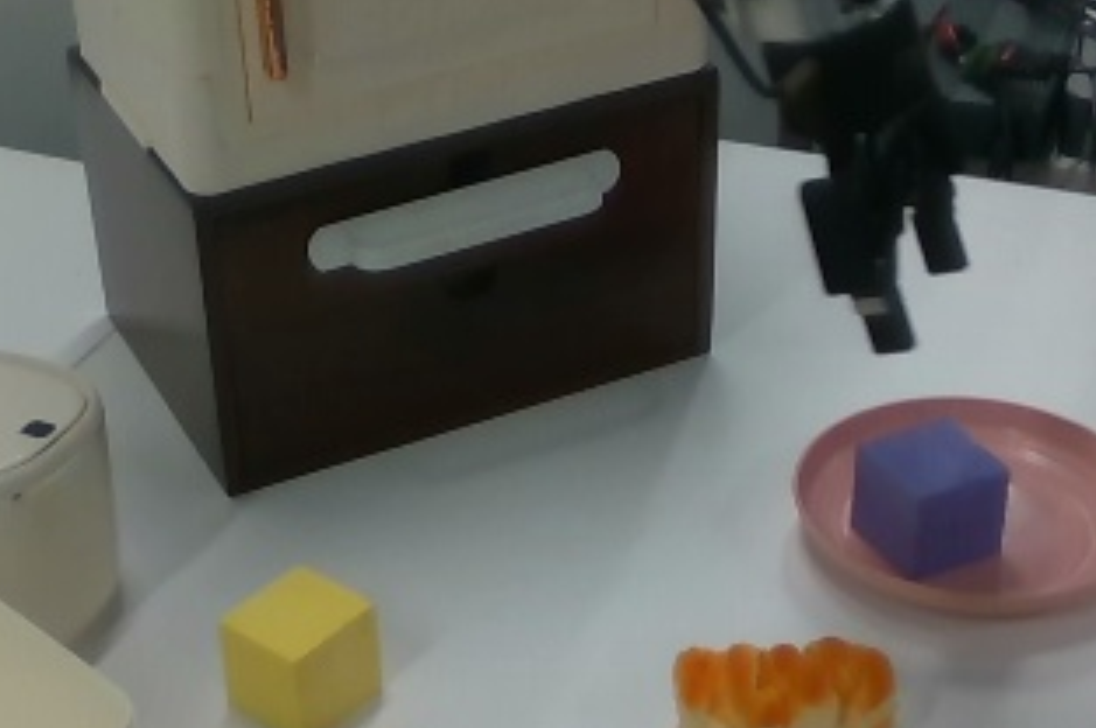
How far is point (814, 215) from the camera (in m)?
1.031
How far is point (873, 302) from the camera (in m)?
1.052
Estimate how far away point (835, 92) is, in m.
1.031
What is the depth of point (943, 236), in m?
1.127
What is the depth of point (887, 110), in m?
1.031
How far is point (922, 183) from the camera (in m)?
1.105
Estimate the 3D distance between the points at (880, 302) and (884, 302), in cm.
0.2
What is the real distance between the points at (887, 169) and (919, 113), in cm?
7.5
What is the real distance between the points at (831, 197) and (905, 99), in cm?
6.2
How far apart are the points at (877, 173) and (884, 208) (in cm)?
2.0
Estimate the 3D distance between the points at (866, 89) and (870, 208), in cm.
6.5
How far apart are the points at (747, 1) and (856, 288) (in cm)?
14.8
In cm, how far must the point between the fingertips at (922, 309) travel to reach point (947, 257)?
4.4
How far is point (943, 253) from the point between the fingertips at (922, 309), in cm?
4.5
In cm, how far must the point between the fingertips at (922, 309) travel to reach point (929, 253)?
4.5
